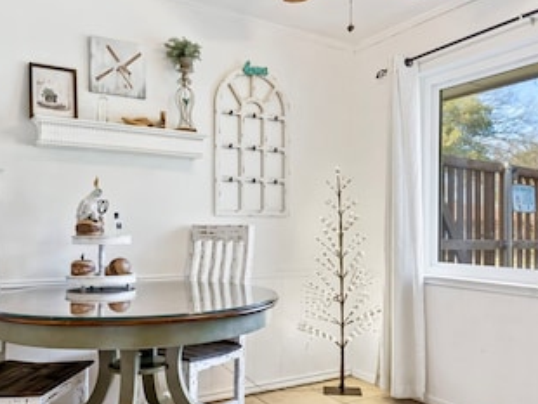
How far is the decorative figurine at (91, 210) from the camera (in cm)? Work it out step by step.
Opposite edges: (96, 176), (87, 236)
Real size ≈ 29.4 cm
Size in the image = √((96 - 87)² + (236 - 176)²) = 61 px
Focal length ≈ 510 px
Distance = focal length × real size / size in the image = 510 × 29.4 / 61 = 245.8 cm
